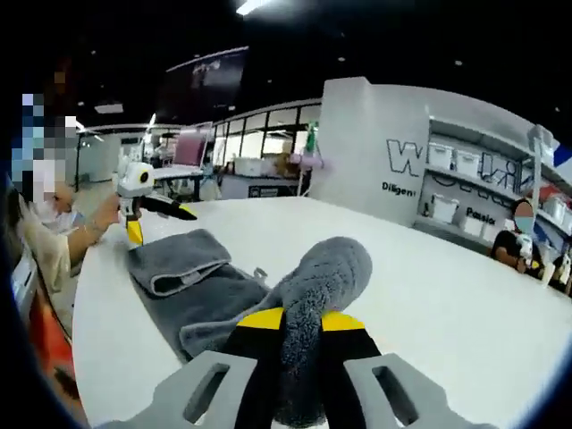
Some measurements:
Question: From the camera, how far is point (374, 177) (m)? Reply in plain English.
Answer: 2.51m from the camera.

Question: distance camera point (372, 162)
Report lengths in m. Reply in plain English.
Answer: Roughly 2.49m from the viewpoint.

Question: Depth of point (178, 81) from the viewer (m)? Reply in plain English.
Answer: Maybe 0.65m.

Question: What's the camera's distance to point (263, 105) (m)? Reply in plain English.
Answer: Somewhere near 4.13m.

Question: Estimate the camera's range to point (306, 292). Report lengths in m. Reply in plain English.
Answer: The camera is 0.11m from point (306, 292).

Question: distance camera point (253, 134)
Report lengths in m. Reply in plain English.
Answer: Somewhere near 4.74m.

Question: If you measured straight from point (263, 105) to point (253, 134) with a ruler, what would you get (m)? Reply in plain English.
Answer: Best guess: 0.89m.

